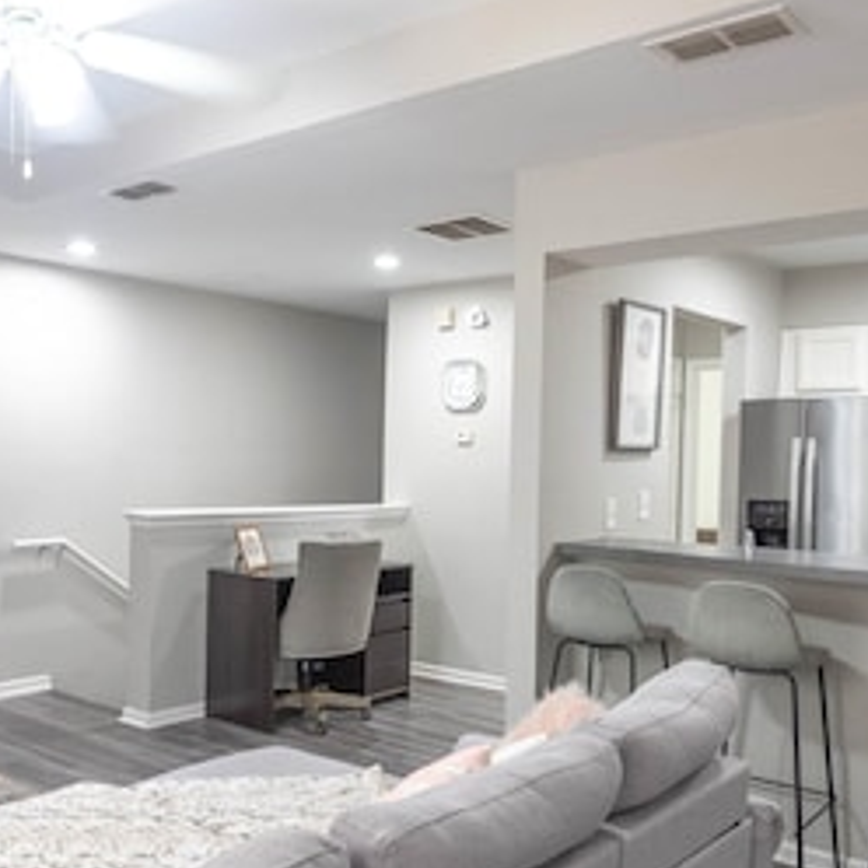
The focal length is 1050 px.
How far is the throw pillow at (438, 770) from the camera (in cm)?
202.2
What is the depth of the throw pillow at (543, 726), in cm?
215.5
